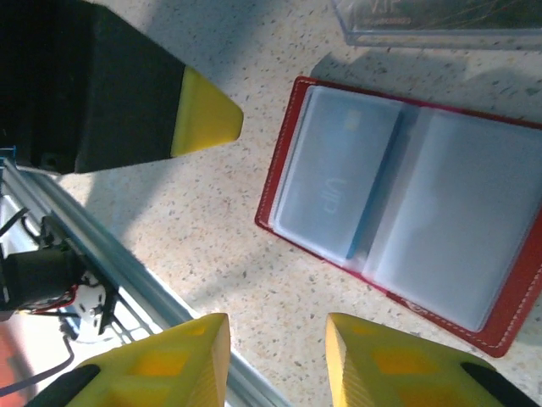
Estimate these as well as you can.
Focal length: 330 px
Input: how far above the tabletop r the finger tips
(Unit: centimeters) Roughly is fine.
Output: 11 centimeters
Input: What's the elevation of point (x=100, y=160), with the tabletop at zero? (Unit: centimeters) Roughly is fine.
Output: 13 centimeters
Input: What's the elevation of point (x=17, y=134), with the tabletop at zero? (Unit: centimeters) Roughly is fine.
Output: 15 centimeters
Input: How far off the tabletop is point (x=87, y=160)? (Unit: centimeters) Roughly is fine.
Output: 13 centimeters
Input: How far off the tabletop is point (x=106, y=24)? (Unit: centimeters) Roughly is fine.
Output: 13 centimeters
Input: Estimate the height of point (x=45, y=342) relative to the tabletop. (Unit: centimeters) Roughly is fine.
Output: 0 centimeters
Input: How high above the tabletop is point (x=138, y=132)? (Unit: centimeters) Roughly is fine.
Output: 12 centimeters
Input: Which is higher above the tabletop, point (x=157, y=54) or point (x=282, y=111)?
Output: point (x=157, y=54)
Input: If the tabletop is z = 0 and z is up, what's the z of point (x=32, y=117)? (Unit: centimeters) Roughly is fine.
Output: 14 centimeters
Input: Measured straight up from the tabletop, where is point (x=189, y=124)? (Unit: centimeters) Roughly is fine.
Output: 10 centimeters
